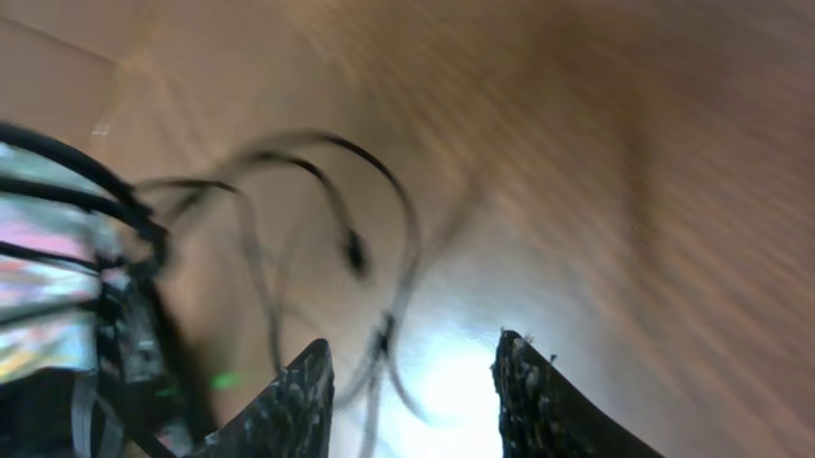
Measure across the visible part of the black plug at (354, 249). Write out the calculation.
Physical span ≈ 4.6 cm
Edges: (350, 229), (360, 278)
Span in the image = √((360 − 350)² + (278 − 229)²) = 50 px
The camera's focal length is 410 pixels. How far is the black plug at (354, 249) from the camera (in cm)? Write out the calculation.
Distance from the camera = focal length × physical span ÷ span in the image = 410 × 4.6 ÷ 50 = 37.7 cm
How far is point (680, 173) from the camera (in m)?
0.240
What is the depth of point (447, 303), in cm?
31.5
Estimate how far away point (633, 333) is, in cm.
24.3
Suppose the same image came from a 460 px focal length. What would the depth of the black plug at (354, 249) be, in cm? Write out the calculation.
Distance from the camera = focal length × physical span ÷ span in the image = 460 × 4.6 ÷ 50 = 42.3 cm
